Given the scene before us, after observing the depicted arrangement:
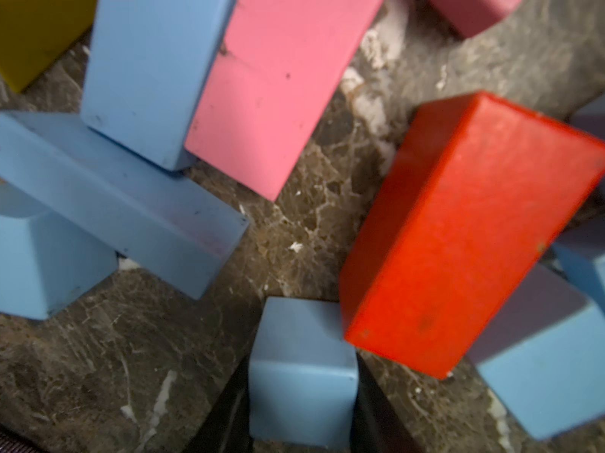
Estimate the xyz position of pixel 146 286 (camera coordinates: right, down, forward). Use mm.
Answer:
(-63, 23, 102)

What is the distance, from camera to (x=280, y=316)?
8.8 cm

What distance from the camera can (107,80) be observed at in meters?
0.062

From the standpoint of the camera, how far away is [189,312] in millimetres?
104

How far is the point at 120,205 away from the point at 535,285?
106 millimetres

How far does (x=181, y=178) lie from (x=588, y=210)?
124mm

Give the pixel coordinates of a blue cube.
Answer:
(302, 396)

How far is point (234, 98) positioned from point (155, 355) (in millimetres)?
111

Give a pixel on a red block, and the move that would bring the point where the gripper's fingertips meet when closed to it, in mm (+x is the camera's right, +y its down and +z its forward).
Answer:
(463, 234), offset (35, -46, -43)

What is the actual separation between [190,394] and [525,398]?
126 millimetres

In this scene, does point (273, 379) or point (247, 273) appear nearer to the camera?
point (273, 379)

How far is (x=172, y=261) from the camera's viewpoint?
0.208 feet

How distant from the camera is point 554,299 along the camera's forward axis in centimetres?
6.2

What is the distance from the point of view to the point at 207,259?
0.205 ft

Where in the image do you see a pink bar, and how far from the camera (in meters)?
[270, 90], 0.060 meters

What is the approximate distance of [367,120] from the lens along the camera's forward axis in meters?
0.075

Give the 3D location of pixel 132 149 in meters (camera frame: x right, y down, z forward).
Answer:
(-0.046, -0.020, 0.068)

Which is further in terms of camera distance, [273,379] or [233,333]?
[233,333]

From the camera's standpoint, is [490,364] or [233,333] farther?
[233,333]

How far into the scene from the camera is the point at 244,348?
108 mm
